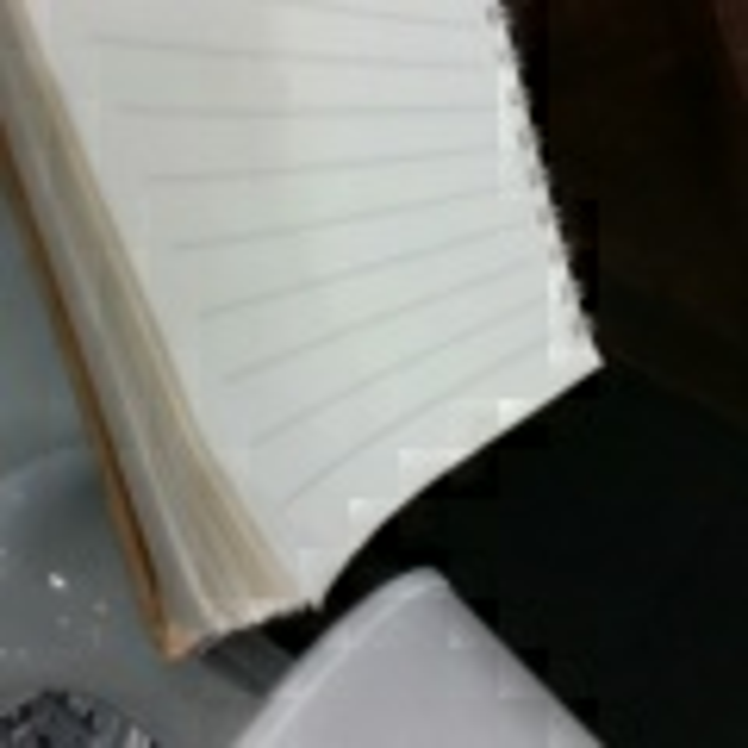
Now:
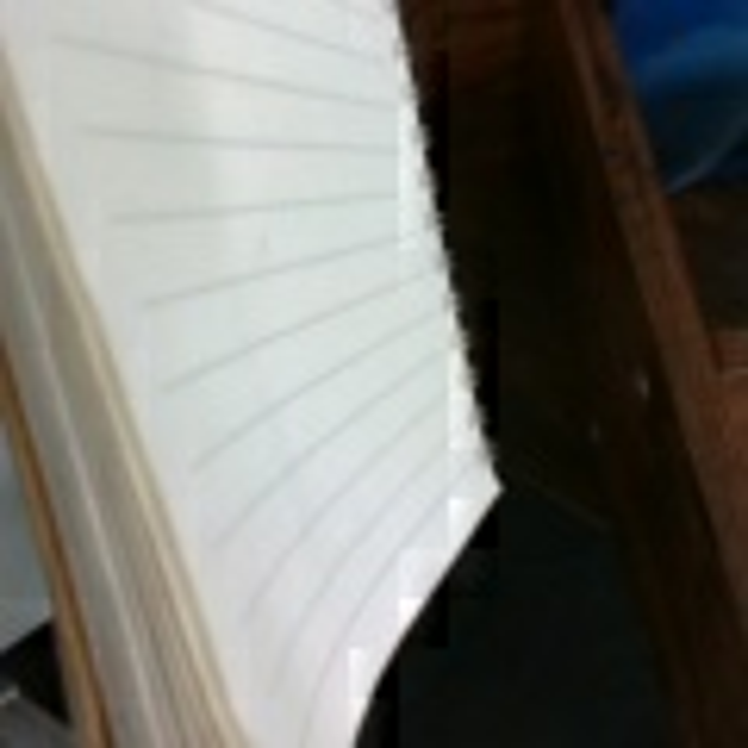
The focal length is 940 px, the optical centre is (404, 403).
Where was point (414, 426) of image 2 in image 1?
[481, 290]
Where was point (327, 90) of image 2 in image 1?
out of view
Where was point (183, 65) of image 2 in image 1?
out of view
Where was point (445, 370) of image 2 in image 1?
[529, 245]
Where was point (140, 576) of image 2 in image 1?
[127, 348]
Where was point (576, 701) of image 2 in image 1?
out of view
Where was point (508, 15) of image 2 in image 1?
out of view
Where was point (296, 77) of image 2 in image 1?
out of view
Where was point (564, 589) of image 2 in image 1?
out of view
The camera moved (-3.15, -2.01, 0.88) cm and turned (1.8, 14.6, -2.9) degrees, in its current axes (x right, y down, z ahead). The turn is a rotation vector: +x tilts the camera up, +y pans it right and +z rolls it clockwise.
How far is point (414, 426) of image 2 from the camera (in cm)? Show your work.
In image 1: (481, 290)
Lens distortion: small
With the camera's turn undone = (481, 290) rotated by (-1.8, -14.6, 2.9) degrees = (245, 317)
Shift in x = 245 − 414 = -169 px
Pixels from centre = 245 − 404 = -159 px
Depth = (focal length × move right − pixels from centre × move ahead) / shift = (940 × (-3.15) − (-159) × 0.88) / (-169) = (-2961 − (-139.92)) / (-169) = -2821.08 / (-169) = 16.7 cm
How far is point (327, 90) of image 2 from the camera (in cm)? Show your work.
In image 1: out of view, so can't triangulate
Depth ≈ 14.9 cm
